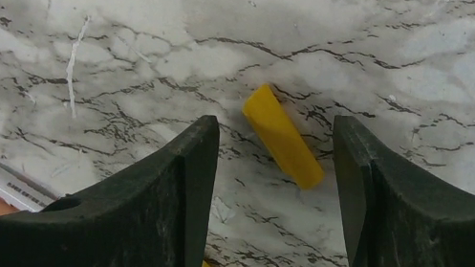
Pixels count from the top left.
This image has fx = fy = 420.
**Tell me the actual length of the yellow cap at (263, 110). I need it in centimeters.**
4.3 cm

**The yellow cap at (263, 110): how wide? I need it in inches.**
0.5 in

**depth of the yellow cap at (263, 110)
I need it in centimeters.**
15.8 cm

